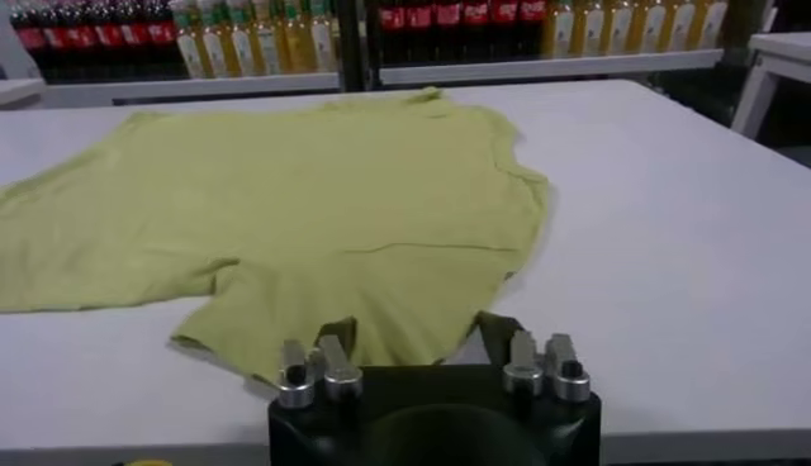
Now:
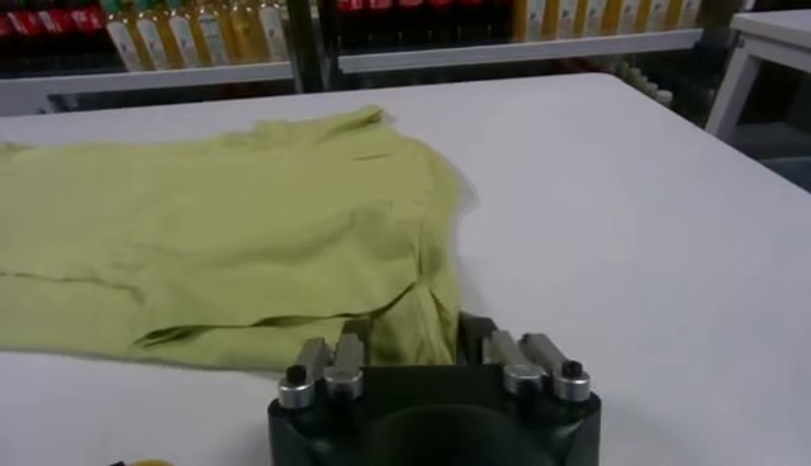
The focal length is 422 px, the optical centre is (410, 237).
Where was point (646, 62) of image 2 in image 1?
[668, 81]
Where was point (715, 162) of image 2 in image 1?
[722, 147]
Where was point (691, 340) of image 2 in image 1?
[691, 261]
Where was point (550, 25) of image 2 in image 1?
[577, 44]
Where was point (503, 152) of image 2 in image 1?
[537, 138]
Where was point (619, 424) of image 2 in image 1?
[631, 308]
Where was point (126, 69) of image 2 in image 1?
[190, 76]
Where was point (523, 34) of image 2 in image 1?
[551, 52]
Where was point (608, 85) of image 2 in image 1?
[630, 90]
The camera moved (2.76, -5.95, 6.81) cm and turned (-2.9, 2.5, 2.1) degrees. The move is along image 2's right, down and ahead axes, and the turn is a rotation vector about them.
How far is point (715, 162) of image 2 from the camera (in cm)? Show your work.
In image 1: (722, 147)
Lens distortion: small
Corrected for the turn = (722, 147) rotated by (2.9, -2.5, -2.1) degrees = (694, 117)
Disparity in y = 117 - 162 = -45 px
Pixels from centre = 117 - 237 = -120 px
Depth = (focal length · move down - pixels from centre · move ahead) / disparity = (422 · (-5.95) - (-120) · 6.81) / (-45) = (-2510.9 - (-817.2)) / (-45) = -1693.7 / (-45) = 37.6 cm
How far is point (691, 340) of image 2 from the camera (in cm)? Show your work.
In image 1: (691, 261)
Lens distortion: small
Corrected for the turn = (691, 261) rotated by (2.9, -2.5, -2.1) degrees = (665, 230)
Disparity in y = 230 - 340 = -110 px
Pixels from centre = 230 - 237 = -7 px
Depth = (focal length · move down - pixels from centre · move ahead) / disparity = (422 · (-5.95) - (-7) · 6.81) / (-110) = (-2510.9 - (-47.67)) / (-110) = -2463.23 / (-110) = 22.4 cm
